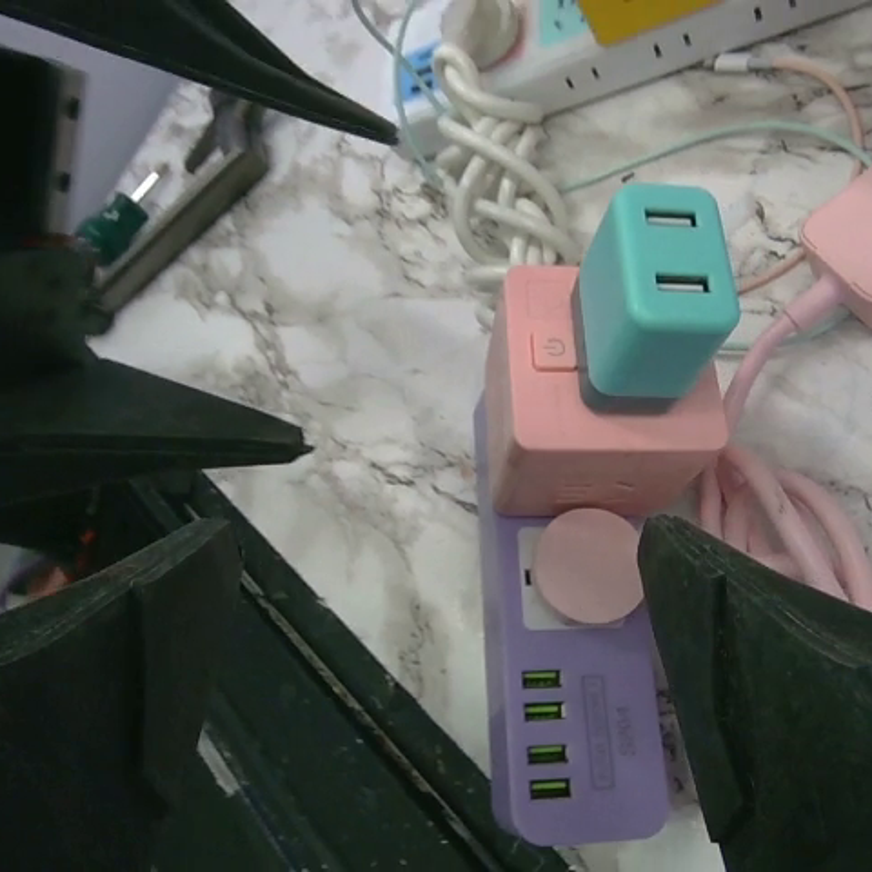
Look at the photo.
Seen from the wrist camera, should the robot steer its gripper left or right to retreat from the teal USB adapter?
left
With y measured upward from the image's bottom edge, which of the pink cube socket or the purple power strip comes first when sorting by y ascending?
the purple power strip
